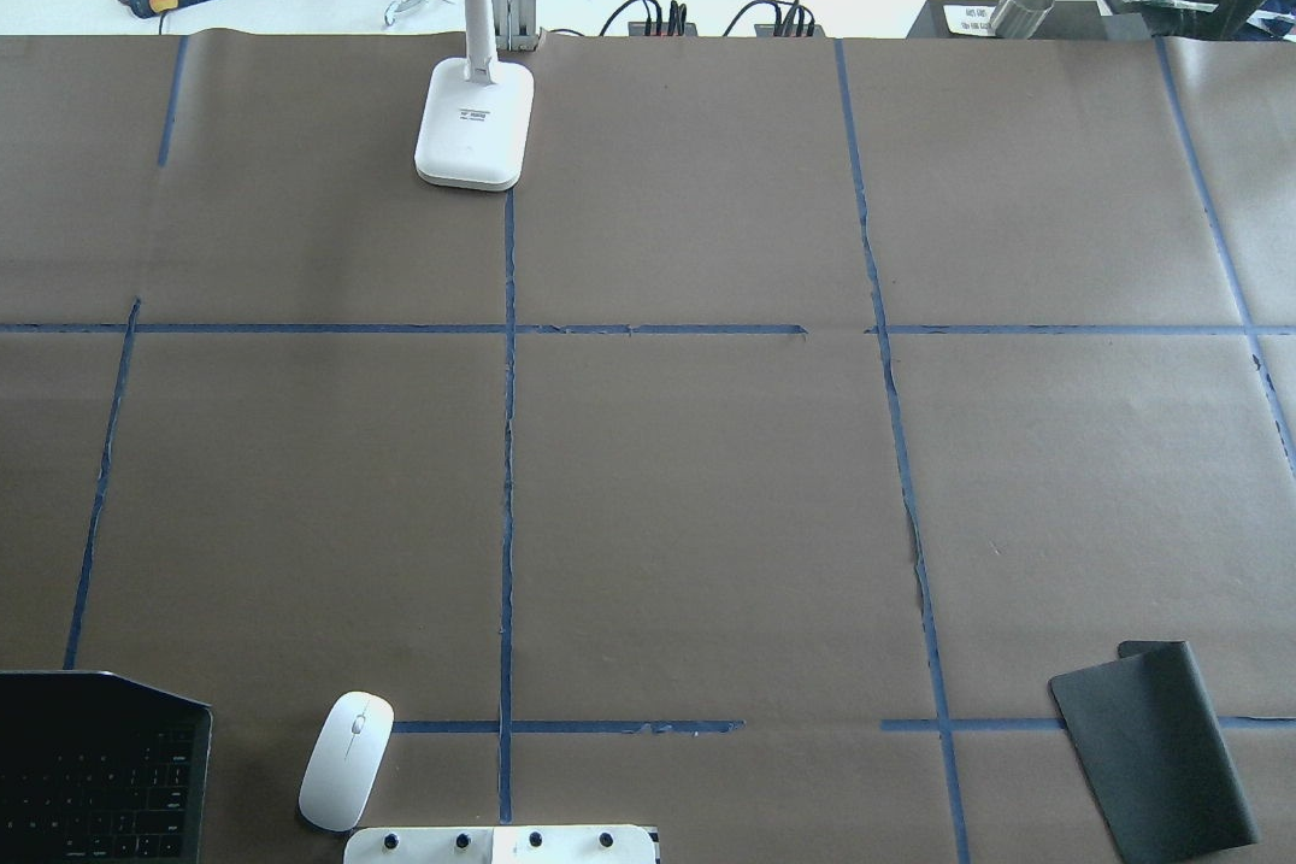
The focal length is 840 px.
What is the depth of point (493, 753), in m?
0.751
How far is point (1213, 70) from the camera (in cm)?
102.9
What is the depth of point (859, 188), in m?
0.969
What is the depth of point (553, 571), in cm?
80.3
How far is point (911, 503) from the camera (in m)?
0.829
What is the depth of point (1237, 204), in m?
0.961
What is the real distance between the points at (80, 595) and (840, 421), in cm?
76.1
